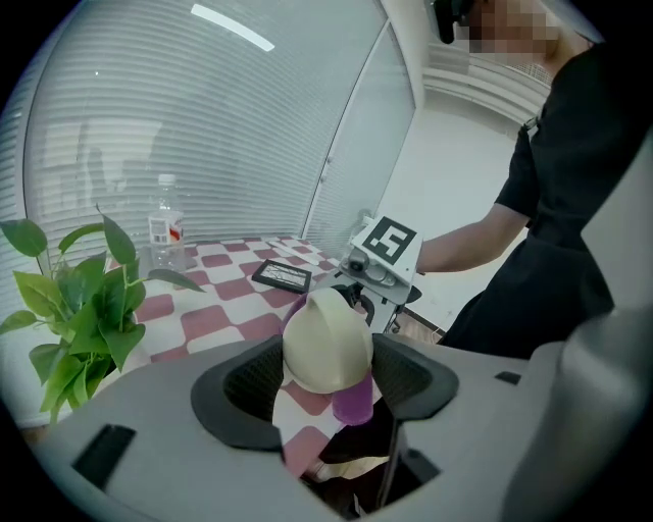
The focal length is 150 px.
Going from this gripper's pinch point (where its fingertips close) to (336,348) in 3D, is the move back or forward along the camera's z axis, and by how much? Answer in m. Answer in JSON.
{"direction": "back", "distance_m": 0.019}

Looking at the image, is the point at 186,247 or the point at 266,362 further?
the point at 186,247

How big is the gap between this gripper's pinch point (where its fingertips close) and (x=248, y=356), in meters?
0.065

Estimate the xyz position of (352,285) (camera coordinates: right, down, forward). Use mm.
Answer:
(34, 37, 212)

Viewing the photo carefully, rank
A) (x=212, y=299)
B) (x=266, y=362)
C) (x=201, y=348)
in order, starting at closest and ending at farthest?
1. (x=266, y=362)
2. (x=201, y=348)
3. (x=212, y=299)

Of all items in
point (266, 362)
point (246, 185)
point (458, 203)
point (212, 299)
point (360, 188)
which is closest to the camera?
point (266, 362)

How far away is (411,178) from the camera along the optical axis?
1.487 metres

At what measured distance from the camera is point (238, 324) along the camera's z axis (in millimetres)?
255

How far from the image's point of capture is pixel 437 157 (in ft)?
4.299

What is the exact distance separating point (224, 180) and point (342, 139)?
25.78 inches

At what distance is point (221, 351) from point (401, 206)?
1906mm

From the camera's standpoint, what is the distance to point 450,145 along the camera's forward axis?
1.210 metres

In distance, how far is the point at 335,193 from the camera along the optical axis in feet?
3.058

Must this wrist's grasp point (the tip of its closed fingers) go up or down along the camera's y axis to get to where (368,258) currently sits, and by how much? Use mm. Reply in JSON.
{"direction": "up", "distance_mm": 55}

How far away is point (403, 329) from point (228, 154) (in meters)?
2.051

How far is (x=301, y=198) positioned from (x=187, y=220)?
0.517m

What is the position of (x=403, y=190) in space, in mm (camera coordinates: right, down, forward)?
(856, -791, 1556)

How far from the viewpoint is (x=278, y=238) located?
2.331 ft

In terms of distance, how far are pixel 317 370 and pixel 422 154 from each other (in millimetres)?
2085

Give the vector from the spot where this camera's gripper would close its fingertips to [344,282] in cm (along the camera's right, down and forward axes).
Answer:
(1.5, -2.1, 10.4)

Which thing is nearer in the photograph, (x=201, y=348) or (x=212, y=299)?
(x=201, y=348)

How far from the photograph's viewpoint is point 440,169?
1.333 metres

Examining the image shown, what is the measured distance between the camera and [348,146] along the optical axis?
31.18 inches

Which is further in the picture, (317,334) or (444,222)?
(444,222)

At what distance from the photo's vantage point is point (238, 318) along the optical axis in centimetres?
26.6

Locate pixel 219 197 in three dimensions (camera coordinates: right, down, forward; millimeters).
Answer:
(-372, -216, 445)

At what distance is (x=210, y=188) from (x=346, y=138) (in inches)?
29.59
